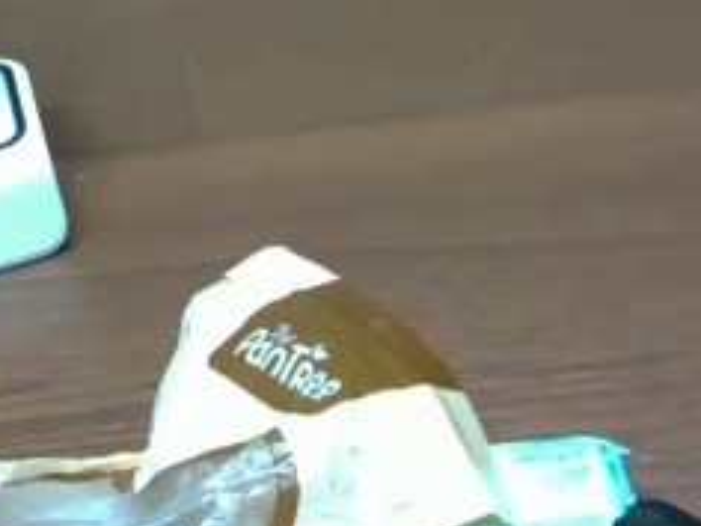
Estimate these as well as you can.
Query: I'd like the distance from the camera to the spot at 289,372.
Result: 0.314 m
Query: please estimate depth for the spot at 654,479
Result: 0.350 m
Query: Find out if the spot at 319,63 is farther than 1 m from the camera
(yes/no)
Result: No
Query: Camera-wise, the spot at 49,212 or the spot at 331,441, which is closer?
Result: The spot at 331,441
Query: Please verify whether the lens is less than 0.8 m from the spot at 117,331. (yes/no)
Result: Yes
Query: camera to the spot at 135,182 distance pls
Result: 0.607 m
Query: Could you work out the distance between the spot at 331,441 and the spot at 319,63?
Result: 0.370 m
